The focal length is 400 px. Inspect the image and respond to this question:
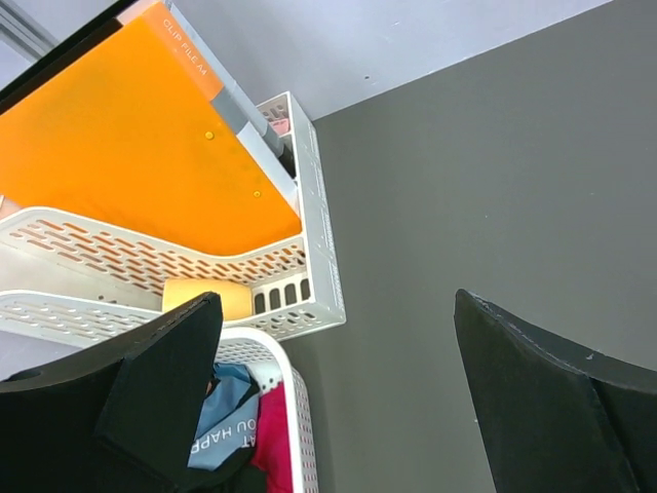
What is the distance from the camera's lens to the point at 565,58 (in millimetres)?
518

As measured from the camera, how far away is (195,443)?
1.352 ft

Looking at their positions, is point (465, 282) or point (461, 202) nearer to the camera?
point (465, 282)

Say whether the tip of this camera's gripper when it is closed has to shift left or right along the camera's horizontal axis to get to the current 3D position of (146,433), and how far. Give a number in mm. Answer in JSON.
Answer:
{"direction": "left", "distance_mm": 44}

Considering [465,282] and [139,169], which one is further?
[465,282]

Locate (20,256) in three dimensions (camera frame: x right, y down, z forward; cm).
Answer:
(-32.0, 0.9, 40.4)

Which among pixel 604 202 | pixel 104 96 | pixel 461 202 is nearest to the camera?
pixel 104 96

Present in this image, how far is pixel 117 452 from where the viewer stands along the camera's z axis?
80 mm

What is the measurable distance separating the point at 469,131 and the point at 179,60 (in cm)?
36.3

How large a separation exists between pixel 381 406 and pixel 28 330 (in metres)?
0.362

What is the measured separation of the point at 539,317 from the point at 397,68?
397mm

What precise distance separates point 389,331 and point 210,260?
0.226m

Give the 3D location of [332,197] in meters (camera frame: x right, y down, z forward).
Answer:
(-0.002, -0.070, 0.573)

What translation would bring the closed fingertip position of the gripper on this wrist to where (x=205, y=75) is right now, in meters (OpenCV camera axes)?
(-0.121, -0.180, 0.224)

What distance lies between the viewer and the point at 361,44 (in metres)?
0.548

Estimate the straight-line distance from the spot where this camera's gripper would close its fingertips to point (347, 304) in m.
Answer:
0.350

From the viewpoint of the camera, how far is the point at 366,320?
476mm

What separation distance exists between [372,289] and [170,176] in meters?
0.263

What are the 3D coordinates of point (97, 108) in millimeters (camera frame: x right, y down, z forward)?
(-218, -127, 365)

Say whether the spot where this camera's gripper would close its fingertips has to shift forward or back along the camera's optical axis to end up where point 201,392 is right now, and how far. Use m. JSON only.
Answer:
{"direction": "back", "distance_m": 0.022}

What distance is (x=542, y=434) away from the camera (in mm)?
84

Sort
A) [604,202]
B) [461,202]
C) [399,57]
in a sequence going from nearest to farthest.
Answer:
1. [604,202]
2. [461,202]
3. [399,57]

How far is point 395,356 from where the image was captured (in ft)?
1.461

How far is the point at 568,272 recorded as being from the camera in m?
0.411

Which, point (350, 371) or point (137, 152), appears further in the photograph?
point (350, 371)

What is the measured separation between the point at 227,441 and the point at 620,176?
50.8 centimetres

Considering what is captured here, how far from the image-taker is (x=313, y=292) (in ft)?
1.373
